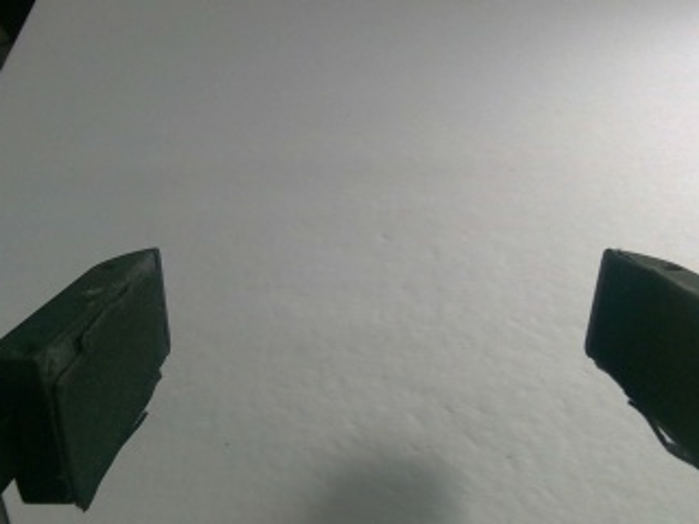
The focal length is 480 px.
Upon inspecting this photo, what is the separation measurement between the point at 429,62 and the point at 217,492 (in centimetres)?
17.4

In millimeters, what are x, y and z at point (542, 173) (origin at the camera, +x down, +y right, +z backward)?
(-30, 66, -164)

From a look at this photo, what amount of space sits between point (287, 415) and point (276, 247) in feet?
0.175

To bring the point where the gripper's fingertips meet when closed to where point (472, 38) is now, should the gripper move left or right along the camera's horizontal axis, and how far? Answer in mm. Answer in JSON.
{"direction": "right", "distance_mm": 48}

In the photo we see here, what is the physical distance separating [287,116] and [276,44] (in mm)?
44

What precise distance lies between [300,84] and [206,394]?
0.412ft

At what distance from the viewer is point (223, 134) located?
0.177 metres

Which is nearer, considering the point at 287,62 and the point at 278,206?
the point at 278,206

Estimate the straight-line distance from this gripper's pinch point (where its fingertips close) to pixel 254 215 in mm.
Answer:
62

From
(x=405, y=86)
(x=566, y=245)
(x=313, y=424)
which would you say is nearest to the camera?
(x=313, y=424)

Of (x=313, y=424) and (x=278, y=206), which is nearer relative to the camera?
(x=313, y=424)

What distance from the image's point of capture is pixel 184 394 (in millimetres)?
129

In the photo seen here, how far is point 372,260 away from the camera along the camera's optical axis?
0.149 metres

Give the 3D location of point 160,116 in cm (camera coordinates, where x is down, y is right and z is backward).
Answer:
(-5.7, -7.4, -18.3)

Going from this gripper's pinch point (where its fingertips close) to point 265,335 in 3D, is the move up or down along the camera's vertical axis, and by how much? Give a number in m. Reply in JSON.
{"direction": "down", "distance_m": 0.019}

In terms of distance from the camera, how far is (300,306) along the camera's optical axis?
142mm

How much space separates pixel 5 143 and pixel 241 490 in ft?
0.549

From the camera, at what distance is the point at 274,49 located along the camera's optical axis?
20.0cm

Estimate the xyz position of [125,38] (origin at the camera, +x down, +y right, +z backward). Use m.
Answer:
(-0.103, -0.102, -0.211)

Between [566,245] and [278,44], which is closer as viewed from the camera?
[566,245]

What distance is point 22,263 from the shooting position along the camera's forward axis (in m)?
0.152

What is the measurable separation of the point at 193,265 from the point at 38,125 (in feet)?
0.341

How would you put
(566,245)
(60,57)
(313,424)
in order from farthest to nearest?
(60,57), (566,245), (313,424)

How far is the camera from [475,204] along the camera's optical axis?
6.27 inches

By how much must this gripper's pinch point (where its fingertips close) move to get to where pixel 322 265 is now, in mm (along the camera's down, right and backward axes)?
(-1, -13, -37)

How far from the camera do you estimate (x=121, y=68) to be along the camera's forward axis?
0.201 metres

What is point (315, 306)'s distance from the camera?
142 millimetres
